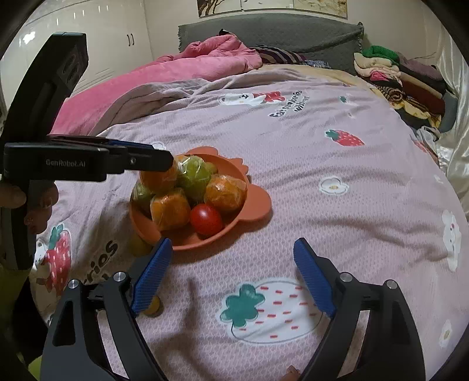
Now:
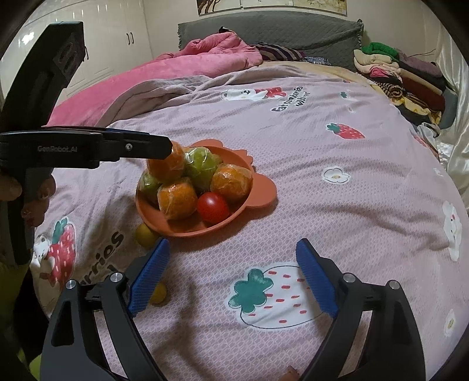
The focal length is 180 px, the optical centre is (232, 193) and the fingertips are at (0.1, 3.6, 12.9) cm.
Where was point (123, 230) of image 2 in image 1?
[117, 239]
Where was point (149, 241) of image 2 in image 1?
[142, 252]
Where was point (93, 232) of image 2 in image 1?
[88, 240]
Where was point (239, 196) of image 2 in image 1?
[232, 208]
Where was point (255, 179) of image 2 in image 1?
[249, 190]
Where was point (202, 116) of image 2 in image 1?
[199, 121]
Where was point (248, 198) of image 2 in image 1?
[242, 211]
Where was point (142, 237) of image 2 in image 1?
[135, 247]
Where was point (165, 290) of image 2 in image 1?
[158, 301]
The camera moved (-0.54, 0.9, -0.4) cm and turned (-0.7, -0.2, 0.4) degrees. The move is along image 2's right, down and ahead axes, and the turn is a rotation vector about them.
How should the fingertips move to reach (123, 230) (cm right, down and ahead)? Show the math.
In image 1: (117, 239)
Lens distortion: too large to triangulate
Depth ~ 17.4 cm
Right of the camera ~ -12.3 cm
Down from the camera ~ 4.2 cm
From the fingertips = (right, down, depth) - fingertips = (-12.3, 4.2, 17.4) - (0.1, 3.6, 12.9) = (-12.4, 0.6, 4.5) cm
If I closed now, would that point be between the fingertips? no
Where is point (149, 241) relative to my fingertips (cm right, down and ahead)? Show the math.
In image 1: (142, 252)
Lens distortion: too large to triangulate
Depth ~ 15.3 cm
Right of the camera ~ -7.8 cm
Down from the camera ~ 4.6 cm
From the fingertips = (right, down, depth) - fingertips = (-7.8, 4.6, 15.3) - (0.1, 3.6, 12.9) = (-7.9, 1.0, 2.4) cm
If I closed now, would that point be between the fingertips? no
